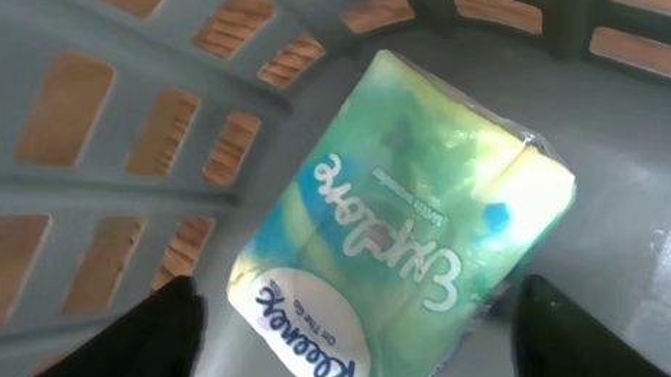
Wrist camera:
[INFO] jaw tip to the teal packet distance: 3 centimetres.
